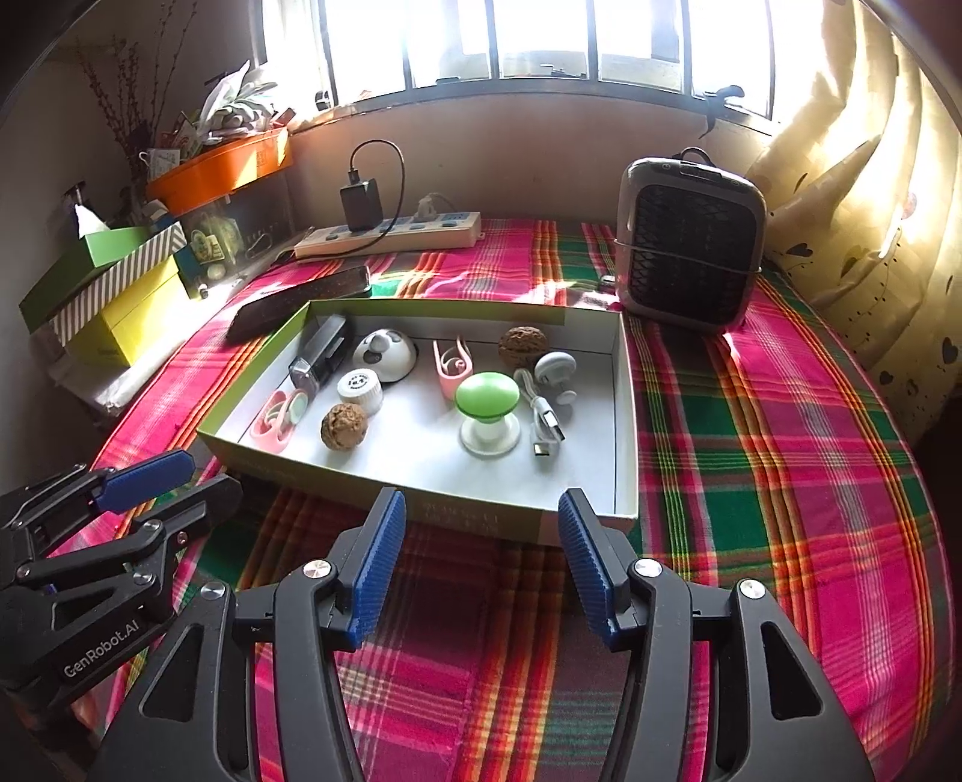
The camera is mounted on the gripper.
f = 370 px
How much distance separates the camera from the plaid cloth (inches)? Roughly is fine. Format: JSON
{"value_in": 6}
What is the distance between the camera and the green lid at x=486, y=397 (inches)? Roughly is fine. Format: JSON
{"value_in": 7}
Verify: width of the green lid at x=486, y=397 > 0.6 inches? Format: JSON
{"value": true}
